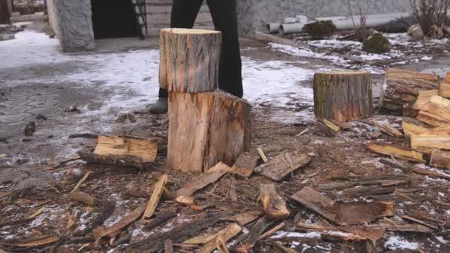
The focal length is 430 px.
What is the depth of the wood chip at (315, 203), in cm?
189.2
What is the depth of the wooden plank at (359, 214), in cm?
181.7
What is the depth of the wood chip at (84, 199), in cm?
202.7
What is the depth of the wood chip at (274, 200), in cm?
185.0
